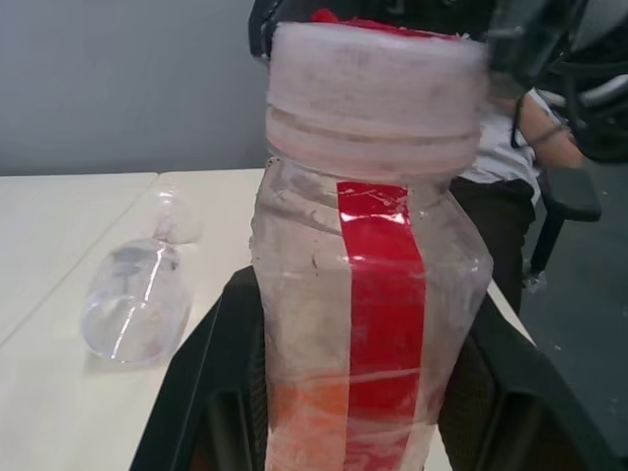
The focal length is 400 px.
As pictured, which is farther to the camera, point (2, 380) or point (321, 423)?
point (2, 380)

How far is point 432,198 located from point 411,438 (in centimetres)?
4.3

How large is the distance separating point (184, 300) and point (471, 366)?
316mm

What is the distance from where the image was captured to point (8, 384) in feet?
0.889

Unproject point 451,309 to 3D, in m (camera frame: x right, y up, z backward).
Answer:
(0.021, -0.011, -0.061)

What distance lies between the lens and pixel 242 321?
67 millimetres

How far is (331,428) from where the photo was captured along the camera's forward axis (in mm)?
70

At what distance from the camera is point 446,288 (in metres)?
0.060

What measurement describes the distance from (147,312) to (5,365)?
11.5 cm

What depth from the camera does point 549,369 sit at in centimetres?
5.9

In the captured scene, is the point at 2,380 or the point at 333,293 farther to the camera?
the point at 2,380

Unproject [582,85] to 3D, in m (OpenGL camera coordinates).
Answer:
(0.155, 0.087, -0.231)

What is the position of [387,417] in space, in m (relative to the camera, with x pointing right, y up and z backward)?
(0.013, -0.031, -0.068)

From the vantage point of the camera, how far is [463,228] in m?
0.066

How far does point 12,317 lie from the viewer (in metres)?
0.329

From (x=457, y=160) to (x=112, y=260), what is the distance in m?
0.274

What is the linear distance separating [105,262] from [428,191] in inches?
10.80

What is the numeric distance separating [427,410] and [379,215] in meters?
0.036

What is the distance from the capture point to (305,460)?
0.074 meters

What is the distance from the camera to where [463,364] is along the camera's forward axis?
0.064 metres

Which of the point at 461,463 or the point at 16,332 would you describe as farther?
the point at 16,332
